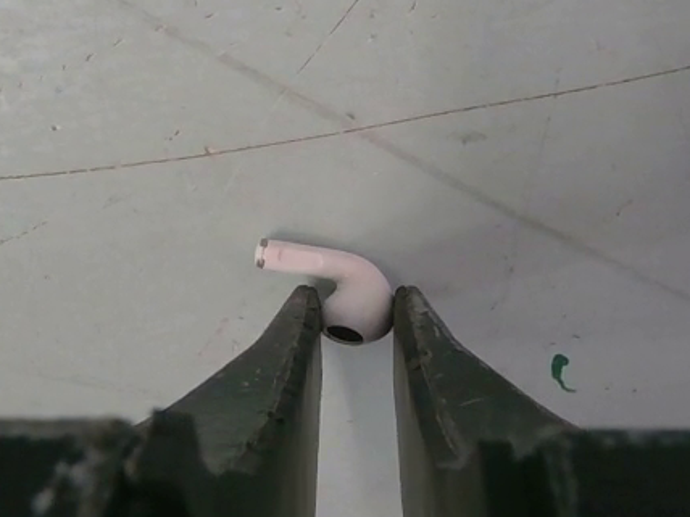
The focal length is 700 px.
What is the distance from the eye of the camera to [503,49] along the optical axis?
0.130 m

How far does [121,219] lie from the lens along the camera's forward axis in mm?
141

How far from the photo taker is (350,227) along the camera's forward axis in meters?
0.145

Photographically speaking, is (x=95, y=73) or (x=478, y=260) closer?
(x=95, y=73)

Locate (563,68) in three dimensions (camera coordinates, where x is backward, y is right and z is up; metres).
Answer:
(-0.132, 0.043, 0.037)

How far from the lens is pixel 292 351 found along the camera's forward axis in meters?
0.105

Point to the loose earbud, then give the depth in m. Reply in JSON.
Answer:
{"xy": [337, 276], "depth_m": 0.147}

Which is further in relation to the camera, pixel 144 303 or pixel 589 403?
pixel 589 403

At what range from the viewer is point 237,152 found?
0.136m

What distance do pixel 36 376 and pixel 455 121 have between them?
0.108 meters

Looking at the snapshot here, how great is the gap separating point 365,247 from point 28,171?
6.9cm

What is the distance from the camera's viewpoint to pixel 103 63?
0.127 metres

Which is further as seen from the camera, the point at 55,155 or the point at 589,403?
the point at 589,403

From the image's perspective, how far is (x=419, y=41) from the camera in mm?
128

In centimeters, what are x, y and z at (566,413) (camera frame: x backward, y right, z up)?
(-17.3, 5.5, -3.8)

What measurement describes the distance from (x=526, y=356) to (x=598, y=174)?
0.153 ft

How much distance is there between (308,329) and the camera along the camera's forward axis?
11.8 centimetres

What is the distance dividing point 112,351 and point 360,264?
59mm
